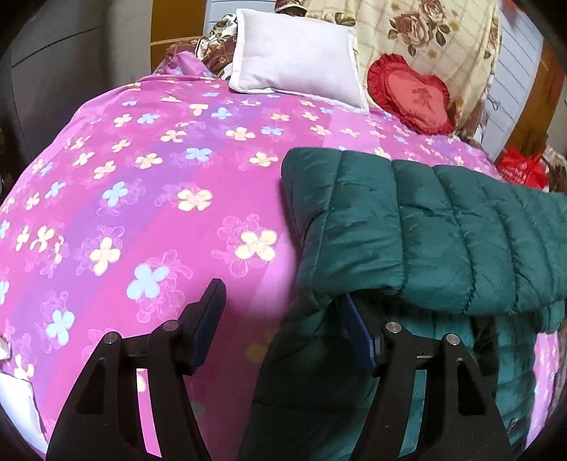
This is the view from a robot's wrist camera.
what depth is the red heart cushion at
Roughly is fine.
It's about 63 centimetres away.
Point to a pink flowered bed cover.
(142, 177)
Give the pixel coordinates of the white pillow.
(298, 56)
